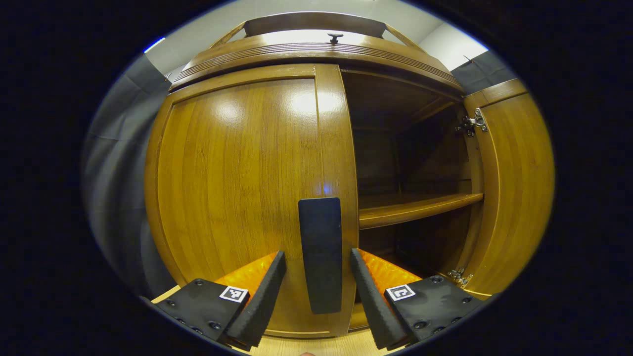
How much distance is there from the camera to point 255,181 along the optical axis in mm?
144

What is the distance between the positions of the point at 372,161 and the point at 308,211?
17.42 inches

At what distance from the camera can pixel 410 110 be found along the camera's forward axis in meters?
0.274

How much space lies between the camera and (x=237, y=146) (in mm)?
144

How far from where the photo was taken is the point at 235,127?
145 mm

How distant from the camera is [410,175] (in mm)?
434

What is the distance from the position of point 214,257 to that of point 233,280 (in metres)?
0.087

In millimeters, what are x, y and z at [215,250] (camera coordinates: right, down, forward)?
(-113, 91, 135)

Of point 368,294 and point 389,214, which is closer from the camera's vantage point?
point 368,294

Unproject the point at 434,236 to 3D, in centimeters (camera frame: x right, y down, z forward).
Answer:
(31.1, 16.9, 30.5)

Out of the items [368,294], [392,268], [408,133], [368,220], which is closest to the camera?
[368,294]

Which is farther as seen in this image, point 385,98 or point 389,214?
point 385,98

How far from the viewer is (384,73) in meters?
0.171

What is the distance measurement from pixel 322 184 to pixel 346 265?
0.094 m

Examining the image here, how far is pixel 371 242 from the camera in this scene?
1.677 ft

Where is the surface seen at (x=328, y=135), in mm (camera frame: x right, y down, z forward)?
(12, -49, 151)

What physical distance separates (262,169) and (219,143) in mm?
61

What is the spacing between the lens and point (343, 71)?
0.166 meters

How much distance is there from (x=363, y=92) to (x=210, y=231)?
1.034ft

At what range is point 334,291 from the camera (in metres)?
0.118

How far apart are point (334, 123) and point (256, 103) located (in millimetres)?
90

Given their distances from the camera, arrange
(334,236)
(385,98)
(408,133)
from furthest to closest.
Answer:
(408,133)
(385,98)
(334,236)

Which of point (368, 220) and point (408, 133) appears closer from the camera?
point (368, 220)
